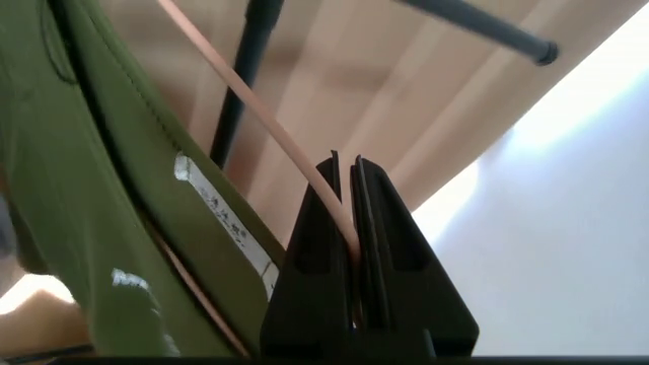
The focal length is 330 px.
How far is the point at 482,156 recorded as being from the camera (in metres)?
0.957
